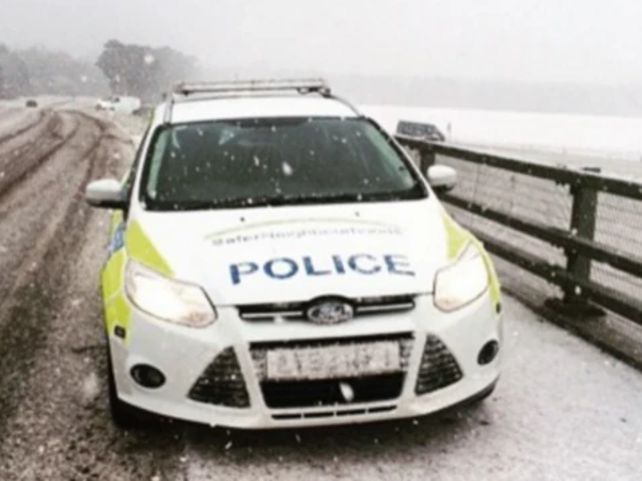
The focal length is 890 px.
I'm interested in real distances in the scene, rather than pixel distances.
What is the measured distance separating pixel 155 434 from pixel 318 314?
1136 mm

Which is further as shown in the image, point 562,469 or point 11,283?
point 11,283

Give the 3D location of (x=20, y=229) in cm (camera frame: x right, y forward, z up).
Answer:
(-352, 1039, 13)

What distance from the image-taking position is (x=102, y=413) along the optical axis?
465 centimetres

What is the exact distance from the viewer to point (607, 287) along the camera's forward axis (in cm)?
627

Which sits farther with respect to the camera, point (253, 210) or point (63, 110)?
point (63, 110)

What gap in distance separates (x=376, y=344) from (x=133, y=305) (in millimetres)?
1137

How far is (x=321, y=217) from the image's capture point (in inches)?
183

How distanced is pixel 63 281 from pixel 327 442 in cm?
408

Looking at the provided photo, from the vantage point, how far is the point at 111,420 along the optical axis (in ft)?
14.9

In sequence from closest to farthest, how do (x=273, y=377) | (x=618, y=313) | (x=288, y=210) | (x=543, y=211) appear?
(x=273, y=377)
(x=288, y=210)
(x=618, y=313)
(x=543, y=211)

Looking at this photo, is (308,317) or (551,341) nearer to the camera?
(308,317)

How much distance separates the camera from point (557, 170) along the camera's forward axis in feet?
22.6

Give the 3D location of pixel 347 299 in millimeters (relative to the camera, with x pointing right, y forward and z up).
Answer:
(114, 3907, -260)

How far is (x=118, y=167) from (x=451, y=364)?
1533cm

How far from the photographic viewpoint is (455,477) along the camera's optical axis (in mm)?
3938

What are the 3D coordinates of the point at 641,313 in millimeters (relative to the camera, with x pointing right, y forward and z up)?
(2010, 5673, -458)

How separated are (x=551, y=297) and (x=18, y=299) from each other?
4.20 meters

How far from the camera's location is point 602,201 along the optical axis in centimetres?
655

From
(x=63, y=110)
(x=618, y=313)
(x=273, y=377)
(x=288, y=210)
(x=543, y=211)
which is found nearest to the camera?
(x=273, y=377)

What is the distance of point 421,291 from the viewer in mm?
4038

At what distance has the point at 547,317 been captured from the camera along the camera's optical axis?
6.76 meters

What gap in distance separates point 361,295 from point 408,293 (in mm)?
227
